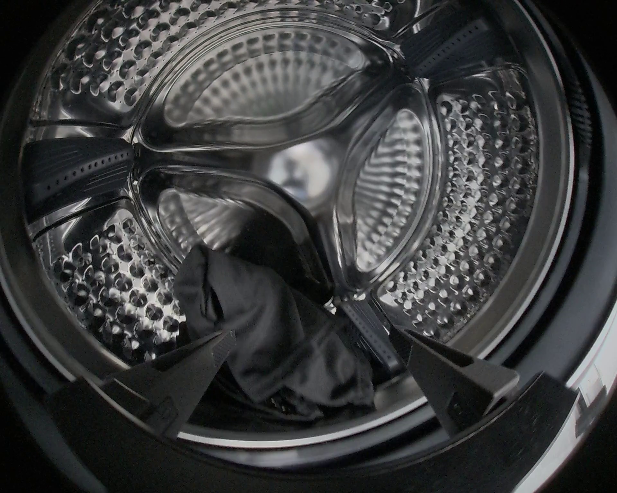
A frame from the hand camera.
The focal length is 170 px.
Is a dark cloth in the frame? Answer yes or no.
yes

